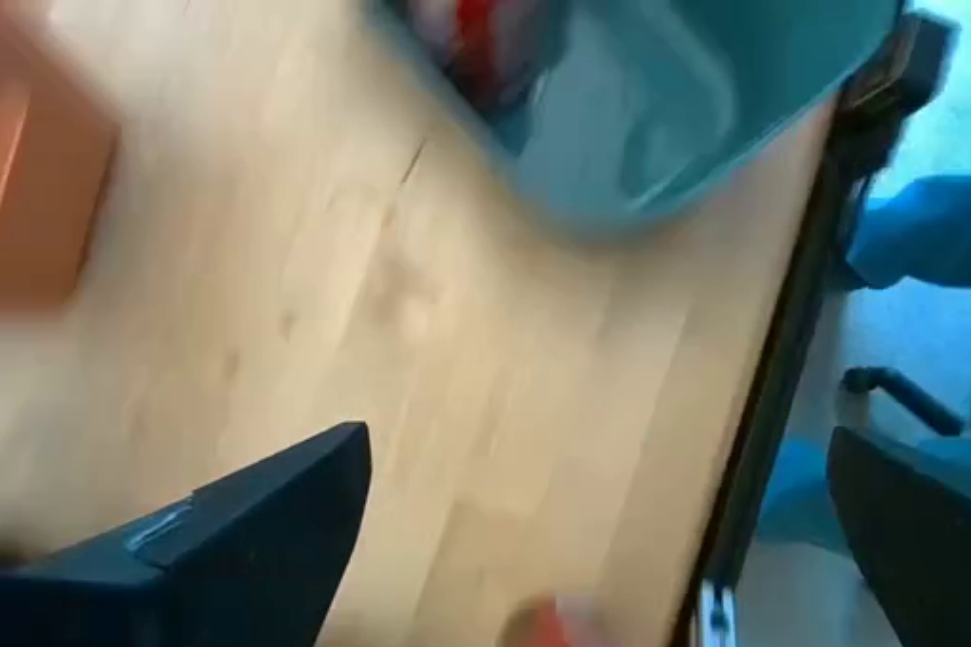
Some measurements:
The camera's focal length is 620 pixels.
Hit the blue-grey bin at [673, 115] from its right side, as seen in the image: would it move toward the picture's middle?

yes

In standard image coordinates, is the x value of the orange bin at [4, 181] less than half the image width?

yes

